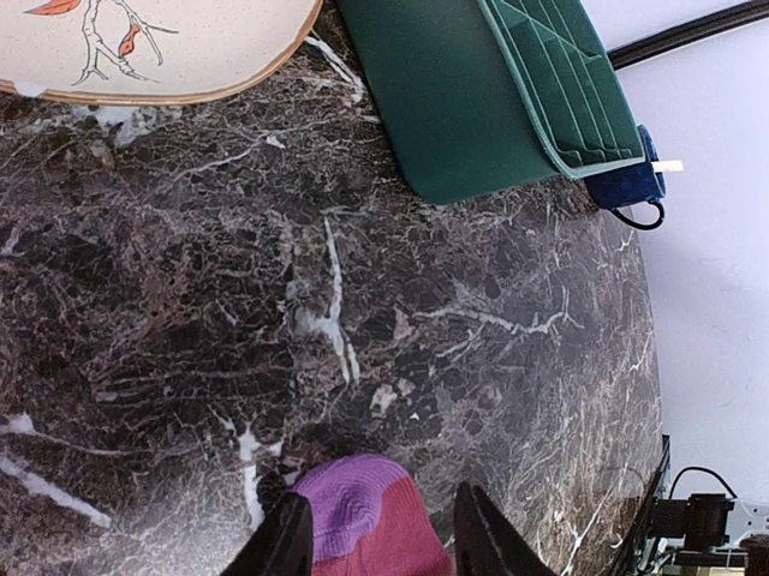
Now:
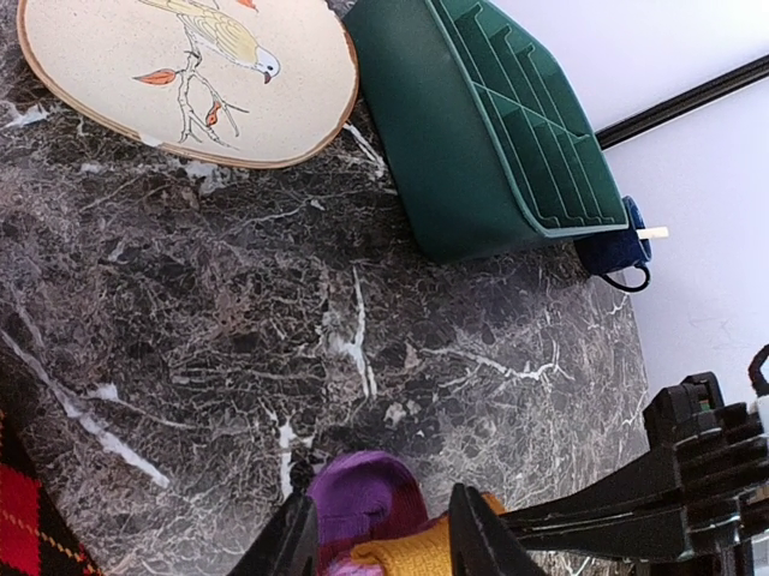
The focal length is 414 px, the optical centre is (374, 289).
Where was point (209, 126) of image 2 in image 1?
[122, 57]
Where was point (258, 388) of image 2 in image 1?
[207, 392]
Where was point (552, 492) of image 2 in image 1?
[559, 456]
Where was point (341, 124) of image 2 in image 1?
[303, 36]
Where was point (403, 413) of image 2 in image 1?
[393, 396]
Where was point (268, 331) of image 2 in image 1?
[214, 317]
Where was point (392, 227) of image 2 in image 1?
[374, 163]
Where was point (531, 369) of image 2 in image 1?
[540, 321]
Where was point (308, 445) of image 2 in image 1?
[276, 453]
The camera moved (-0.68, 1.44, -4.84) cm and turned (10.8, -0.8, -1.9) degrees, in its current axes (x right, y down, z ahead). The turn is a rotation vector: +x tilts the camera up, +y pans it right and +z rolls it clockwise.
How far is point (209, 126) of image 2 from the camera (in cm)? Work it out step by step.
Same point in image 1: (122, 57)
Lens distortion: too large to triangulate
Estimated depth ≈ 17.4 cm
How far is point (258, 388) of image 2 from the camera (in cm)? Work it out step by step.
Same point in image 1: (207, 392)
Lens distortion: too large to triangulate
Estimated depth ≈ 17.1 cm
